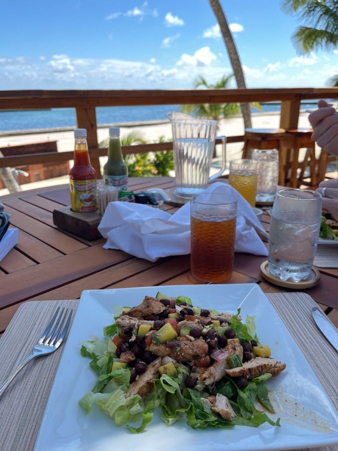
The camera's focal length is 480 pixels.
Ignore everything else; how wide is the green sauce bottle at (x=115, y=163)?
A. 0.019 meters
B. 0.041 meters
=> B
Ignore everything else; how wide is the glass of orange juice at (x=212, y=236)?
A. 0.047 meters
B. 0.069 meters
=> B
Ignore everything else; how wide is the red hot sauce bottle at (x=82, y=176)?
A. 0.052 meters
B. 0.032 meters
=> A
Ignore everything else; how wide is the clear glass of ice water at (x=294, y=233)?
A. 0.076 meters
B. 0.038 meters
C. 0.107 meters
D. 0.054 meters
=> A
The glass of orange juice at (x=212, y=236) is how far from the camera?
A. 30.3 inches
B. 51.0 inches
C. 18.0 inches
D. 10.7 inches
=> A
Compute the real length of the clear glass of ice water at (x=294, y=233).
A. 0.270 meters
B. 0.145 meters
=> B
